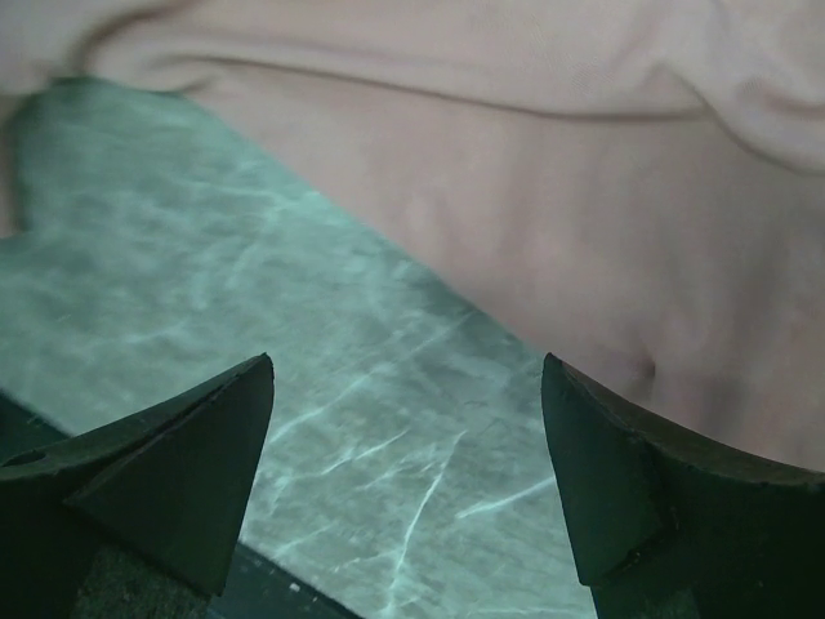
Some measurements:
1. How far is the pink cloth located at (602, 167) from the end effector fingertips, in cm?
8.9
